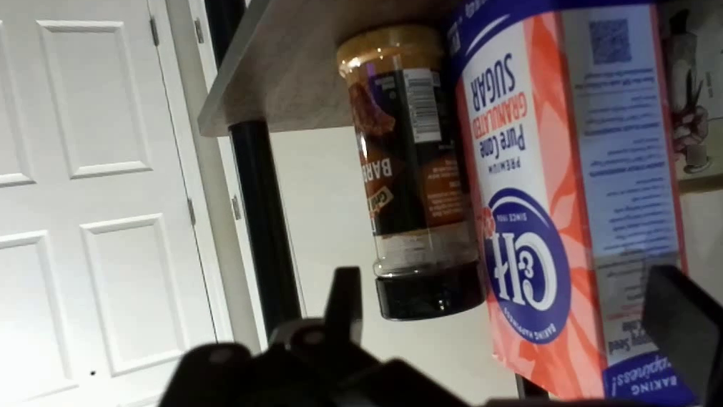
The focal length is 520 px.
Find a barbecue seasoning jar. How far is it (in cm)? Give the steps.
Pixel: (425, 267)
Edges: (386, 28), (436, 316)
Apparent size = √((436 - 386)² + (316 - 28)²) = 292 px
Real size ≈ 13.6 cm
Depth = focal length · real size / apparent size = 520 · 13.6 / 292 = 24.2 cm
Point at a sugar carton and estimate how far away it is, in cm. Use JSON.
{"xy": [553, 38], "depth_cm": 17.9}
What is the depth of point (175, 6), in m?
2.19
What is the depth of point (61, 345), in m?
1.97
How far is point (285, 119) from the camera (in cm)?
40.3
